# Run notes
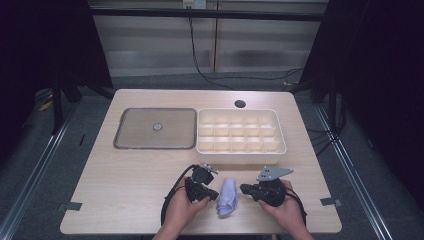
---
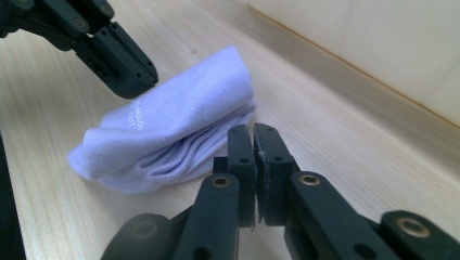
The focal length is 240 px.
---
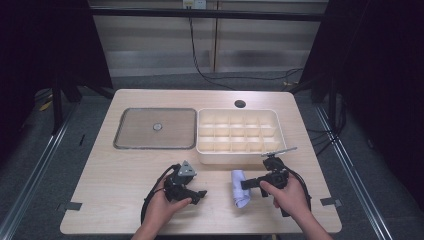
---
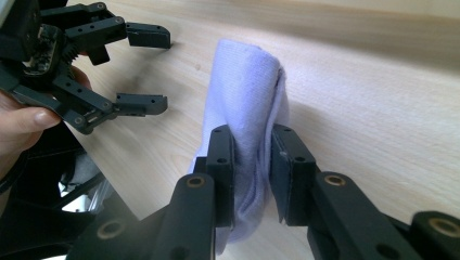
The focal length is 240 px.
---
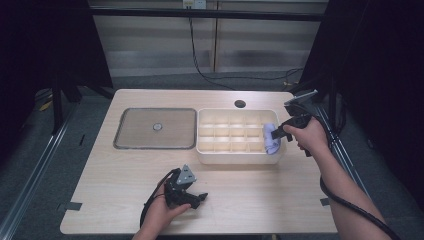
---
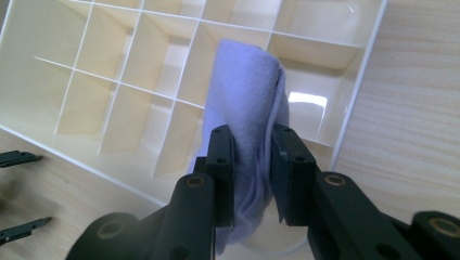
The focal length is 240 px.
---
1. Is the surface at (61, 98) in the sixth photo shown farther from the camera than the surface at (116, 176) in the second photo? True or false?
true
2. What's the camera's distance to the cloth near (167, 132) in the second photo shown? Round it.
4 inches
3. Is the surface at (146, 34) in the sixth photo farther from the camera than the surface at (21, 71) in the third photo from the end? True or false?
true
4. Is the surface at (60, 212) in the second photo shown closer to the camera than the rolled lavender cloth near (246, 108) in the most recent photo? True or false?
false
